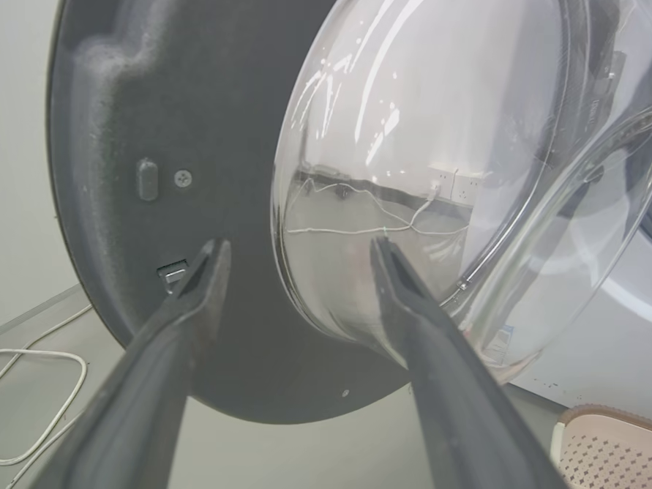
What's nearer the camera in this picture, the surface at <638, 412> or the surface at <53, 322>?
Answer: surface at <638, 412>
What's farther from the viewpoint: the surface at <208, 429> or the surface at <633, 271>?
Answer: surface at <208, 429>
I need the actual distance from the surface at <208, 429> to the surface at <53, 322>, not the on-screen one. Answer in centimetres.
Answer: 52.0
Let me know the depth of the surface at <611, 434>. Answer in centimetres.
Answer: 47.4
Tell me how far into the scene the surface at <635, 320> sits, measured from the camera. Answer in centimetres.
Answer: 47.8
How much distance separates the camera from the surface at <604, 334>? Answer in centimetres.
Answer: 50.7
